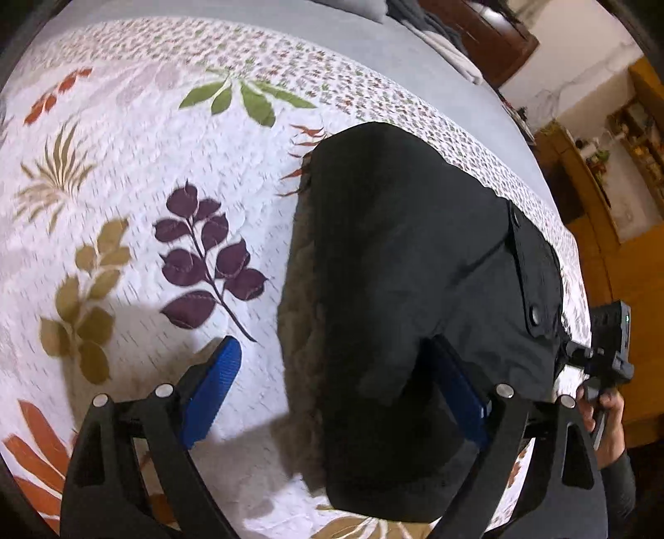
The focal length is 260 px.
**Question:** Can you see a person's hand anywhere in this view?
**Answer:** Yes, at the right edge.

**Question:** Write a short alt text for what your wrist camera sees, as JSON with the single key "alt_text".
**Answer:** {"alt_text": "A gripper with blue pads over a folded black garment on a white quilt printed with colourful leaves"}

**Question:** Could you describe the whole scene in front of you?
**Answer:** A dark, folded piece of clothing with a buttoned tab lies on a white quilt printed with purple, green, gold and orange leaves. Your two black gripper fingers with blue pads reach in from the bottom, and a hand holding a black device shows at the right. Wooden furniture and a pale wall are in the background at the upper right.

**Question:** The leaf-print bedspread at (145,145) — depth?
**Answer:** 12.7 cm

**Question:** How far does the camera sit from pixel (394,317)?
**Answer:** 10.7 cm

